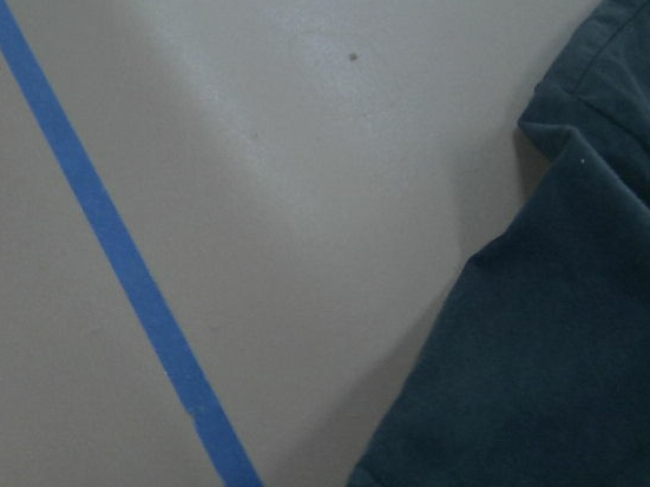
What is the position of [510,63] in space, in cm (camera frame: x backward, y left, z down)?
(-25.3, -8.5, -8.3)

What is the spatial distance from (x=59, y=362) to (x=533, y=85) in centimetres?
22.4

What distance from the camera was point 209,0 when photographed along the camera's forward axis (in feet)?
0.765

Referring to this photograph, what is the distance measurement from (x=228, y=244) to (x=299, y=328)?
39 mm

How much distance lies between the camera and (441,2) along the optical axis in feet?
0.846

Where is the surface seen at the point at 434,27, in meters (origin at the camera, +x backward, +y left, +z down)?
(-0.251, -0.050, -0.099)

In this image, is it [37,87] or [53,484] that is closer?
[53,484]

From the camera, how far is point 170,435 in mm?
169

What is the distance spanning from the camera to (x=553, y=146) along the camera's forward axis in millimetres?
221

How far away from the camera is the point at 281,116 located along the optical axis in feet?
0.717

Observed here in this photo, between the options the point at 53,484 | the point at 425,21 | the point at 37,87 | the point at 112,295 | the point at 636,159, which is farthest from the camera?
the point at 425,21

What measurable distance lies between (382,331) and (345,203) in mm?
51

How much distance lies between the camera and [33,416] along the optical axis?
16.4 centimetres

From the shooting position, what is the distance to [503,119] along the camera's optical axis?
239mm

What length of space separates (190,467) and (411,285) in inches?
3.78

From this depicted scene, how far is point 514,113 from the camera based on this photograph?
242 millimetres

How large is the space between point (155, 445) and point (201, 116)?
0.120 m

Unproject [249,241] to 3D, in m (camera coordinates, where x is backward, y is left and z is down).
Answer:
(-0.197, 0.027, -0.001)

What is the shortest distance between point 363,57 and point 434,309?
0.113 m

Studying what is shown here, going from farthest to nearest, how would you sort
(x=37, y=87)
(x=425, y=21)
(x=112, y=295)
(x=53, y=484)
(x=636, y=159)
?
(x=425, y=21) → (x=636, y=159) → (x=37, y=87) → (x=112, y=295) → (x=53, y=484)

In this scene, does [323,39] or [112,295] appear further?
[323,39]

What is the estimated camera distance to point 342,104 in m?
0.226

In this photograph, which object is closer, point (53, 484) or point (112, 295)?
point (53, 484)
